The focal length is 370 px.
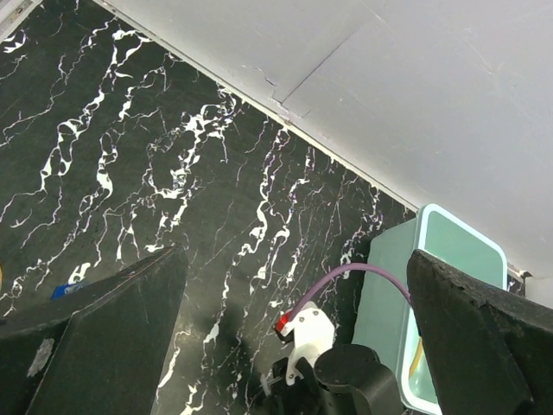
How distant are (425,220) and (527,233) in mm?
385

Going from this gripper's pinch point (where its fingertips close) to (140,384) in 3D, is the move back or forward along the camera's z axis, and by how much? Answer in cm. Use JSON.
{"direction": "back", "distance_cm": 3.8}

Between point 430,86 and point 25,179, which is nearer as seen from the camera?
point 25,179

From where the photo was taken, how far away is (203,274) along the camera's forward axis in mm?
513

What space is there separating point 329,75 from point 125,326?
53.6cm

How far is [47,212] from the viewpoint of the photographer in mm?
446

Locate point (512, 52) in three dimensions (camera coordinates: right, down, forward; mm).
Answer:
(297, -195, 448)

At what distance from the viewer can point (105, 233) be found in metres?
0.469

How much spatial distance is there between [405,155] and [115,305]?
0.644 meters

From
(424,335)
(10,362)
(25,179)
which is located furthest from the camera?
(25,179)

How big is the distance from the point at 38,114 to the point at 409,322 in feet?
1.757

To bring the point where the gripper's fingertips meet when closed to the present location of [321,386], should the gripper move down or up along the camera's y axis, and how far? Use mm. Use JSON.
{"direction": "down", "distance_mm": 133}

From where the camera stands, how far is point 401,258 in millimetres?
558

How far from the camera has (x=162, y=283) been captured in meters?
0.128

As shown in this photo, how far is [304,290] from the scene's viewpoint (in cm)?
58.0

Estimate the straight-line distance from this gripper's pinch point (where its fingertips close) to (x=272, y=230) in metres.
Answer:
0.433

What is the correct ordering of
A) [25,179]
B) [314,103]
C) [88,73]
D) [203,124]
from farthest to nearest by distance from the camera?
[314,103], [203,124], [88,73], [25,179]

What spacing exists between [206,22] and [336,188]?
0.336 meters

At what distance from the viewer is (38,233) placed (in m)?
0.435

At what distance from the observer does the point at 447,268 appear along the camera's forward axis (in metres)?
0.115

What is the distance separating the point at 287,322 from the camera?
0.397 m

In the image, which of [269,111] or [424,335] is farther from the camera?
[269,111]

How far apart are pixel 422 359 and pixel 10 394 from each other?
2.293 ft

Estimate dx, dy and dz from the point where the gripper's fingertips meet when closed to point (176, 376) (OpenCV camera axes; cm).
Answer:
(-12.9, 18.8, 31.3)

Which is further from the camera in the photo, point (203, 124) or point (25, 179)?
point (203, 124)

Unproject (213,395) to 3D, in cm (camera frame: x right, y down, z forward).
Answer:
(-7.9, 23.9, 47.6)

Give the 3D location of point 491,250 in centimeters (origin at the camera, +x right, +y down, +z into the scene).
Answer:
(36.7, 7.3, 61.1)
